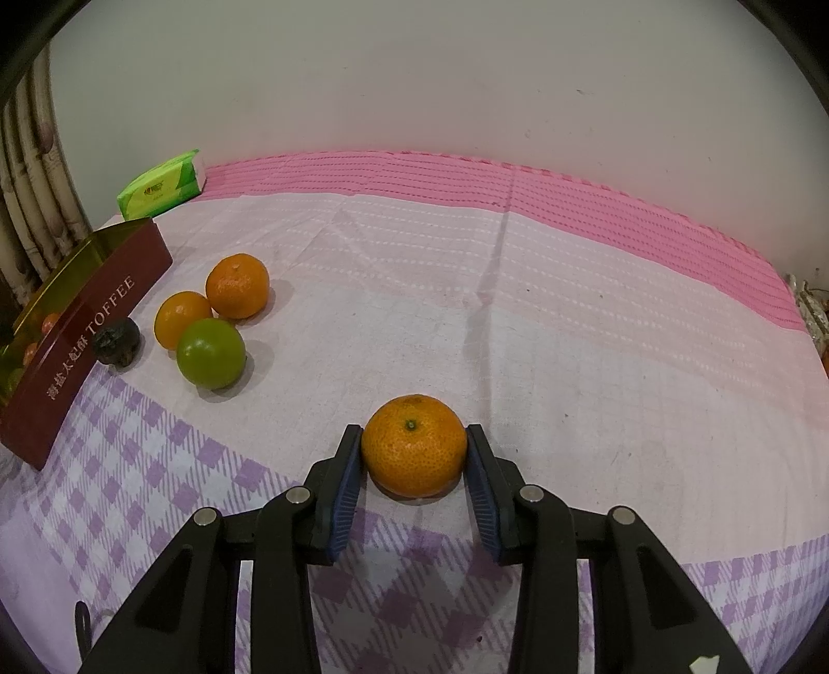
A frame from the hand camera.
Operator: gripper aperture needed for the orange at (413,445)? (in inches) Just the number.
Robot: 1.4
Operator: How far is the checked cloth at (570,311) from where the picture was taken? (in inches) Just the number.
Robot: 6.8
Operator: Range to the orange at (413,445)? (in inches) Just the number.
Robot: 3.9
